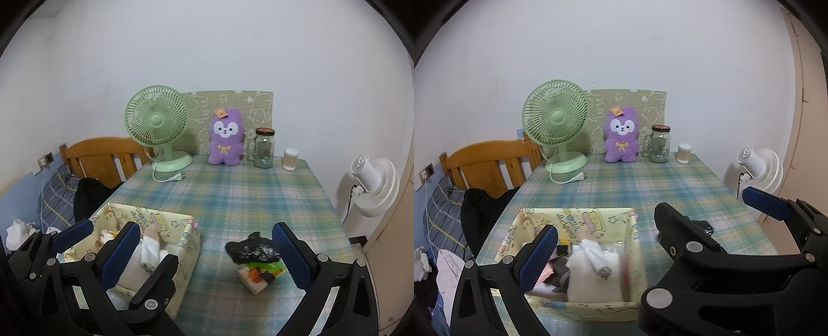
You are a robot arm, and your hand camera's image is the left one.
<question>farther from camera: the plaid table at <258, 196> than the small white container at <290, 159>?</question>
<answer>No</answer>
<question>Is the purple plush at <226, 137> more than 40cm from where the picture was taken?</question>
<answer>Yes</answer>
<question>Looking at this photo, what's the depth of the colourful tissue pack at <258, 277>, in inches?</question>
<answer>8.2</answer>
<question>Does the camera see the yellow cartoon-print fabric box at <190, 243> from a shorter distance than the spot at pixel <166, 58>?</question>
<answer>Yes</answer>
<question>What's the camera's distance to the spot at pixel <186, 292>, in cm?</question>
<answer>21.6</answer>
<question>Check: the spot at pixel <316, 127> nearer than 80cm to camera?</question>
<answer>Yes</answer>
